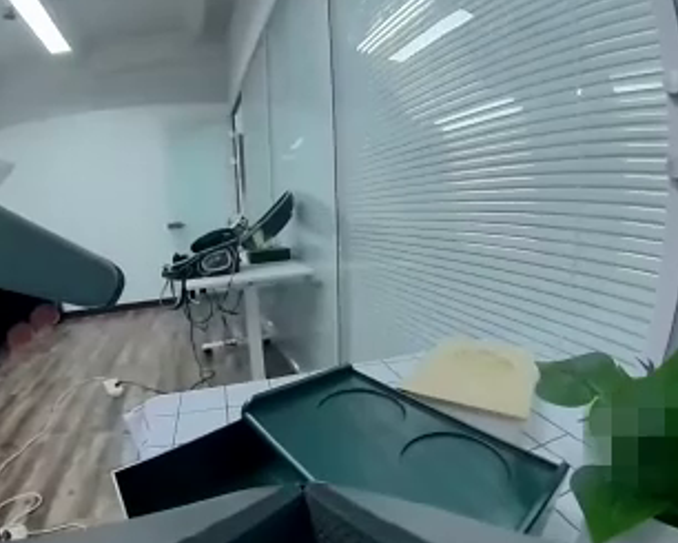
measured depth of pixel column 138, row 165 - 3.63 m.
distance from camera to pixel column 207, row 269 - 1.56 m.
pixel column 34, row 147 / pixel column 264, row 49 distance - 3.27 m.
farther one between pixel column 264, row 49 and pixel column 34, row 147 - Pixel column 34, row 147.
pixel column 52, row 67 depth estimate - 3.06 m.
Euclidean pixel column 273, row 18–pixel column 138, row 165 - 2.62 m.
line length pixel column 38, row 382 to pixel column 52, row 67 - 3.87 m.
